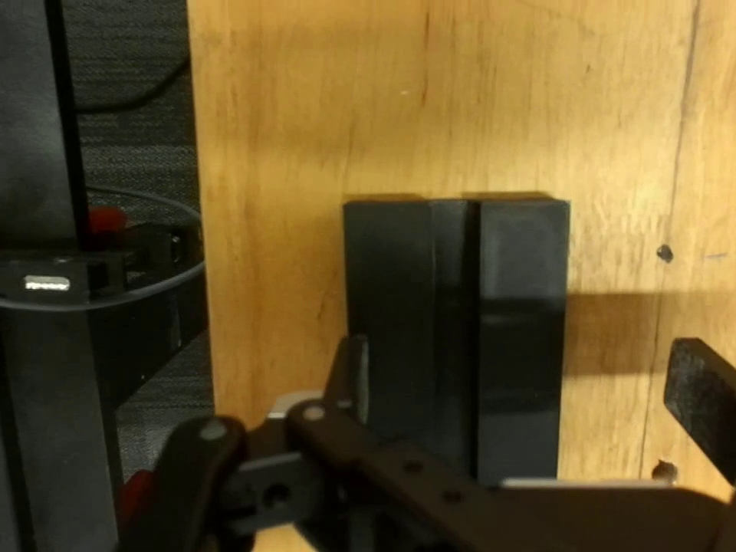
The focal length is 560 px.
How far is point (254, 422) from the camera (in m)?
0.182
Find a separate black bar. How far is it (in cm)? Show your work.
Location: (521, 225)
Edges: (478, 341), (563, 342)
Size in the image = sqrt((563 - 478)^2 + (342 - 341)^2) = 85 px
Physical size: about 2.5 cm
Distance = focal length * physical size / size in the image = 560 * 2.5 / 85 = 16.5 cm
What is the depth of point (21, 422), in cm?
30.2
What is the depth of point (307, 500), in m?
0.115
